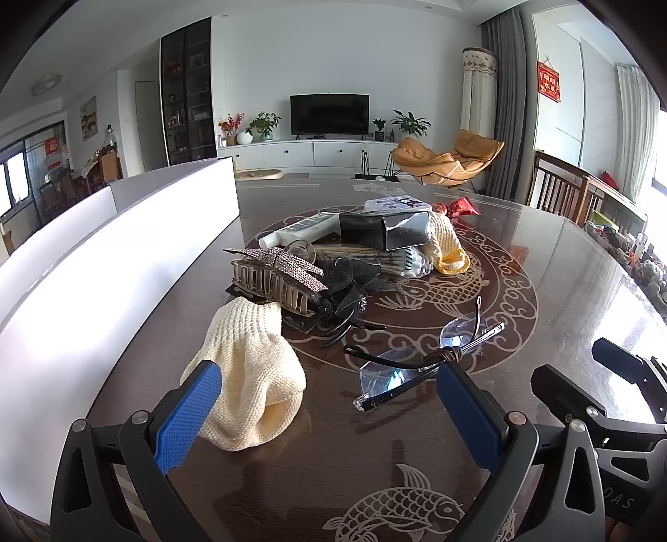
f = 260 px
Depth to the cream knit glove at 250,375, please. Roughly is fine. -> About 12 centimeters.
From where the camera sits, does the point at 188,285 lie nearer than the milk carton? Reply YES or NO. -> There isn't a milk carton in this view.
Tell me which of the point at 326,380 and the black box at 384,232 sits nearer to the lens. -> The closer one is the point at 326,380.
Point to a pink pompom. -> I'd need a view that shows the pink pompom, and this one doesn't.
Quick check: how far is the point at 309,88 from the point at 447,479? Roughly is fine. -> Estimated: 369 centimeters.
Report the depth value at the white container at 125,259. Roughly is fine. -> Close to 17 centimeters.
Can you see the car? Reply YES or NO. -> NO
